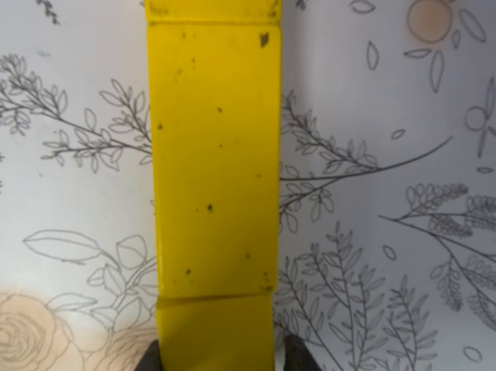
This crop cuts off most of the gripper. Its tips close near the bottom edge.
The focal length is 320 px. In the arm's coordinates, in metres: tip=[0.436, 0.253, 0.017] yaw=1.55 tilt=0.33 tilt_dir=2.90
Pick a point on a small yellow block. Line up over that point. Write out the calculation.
Small yellow block: pixel (216, 336)
Going straight down, the gripper lands at: (224, 356)
Offset right in the image ~ -0.003 m
Offset up in the image ~ 0.013 m
Image right, in the arm's axes = (cos(yaw), sin(yaw)) = (cos(1.55), sin(1.55)) = (0.021, 1.000)
Image up, in the arm's axes = (-sin(yaw), cos(yaw)) = (-1.000, 0.021)
Move = offset right * image right + offset up * image up = -0.003 * (0.021, 1.000) + 0.013 * (-1.000, 0.021) = (-0.013, -0.003) m
Target = tip + move = (0.436, 0.253) + (-0.013, -0.003) = (0.423, 0.250) m
Length of the move = sqrt((-0.013)**2 + (-0.003)**2) = 0.013 m
Lined up before moving (within 0.02 m)? 0.013 < 0.02, so yes
